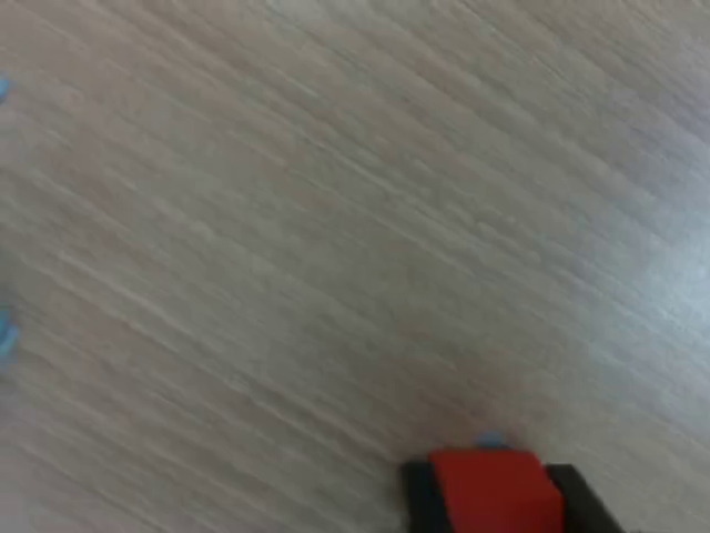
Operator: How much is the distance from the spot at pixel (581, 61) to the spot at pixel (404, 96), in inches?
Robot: About 1.6 inches apart.
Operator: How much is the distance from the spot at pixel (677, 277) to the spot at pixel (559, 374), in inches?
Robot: About 1.4 inches apart.
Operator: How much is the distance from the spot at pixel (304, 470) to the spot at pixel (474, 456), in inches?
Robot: About 1.6 inches apart.
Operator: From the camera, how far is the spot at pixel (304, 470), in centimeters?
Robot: Close to 16.5 centimeters.
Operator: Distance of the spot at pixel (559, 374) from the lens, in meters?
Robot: 0.166 meters, roughly.
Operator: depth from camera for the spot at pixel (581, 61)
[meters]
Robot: It's 0.154 meters away.
